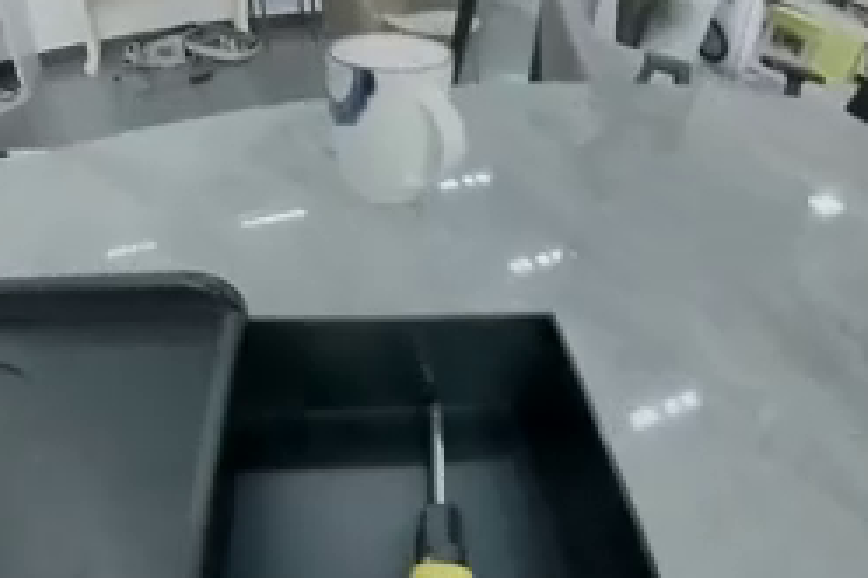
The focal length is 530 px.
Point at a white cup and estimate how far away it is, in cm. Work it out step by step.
Pixel: (397, 127)
Edge pixels: (334, 123), (453, 109)
Span in pixels = √((453 - 334)² + (123 - 109)²) = 120 px
Real span ≈ 7.0 cm
Distance = focal length × real span / span in pixels = 530 × 7.0 / 120 = 30.9 cm
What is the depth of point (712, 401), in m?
0.234
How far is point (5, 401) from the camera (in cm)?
14.8
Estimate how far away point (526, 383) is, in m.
0.224
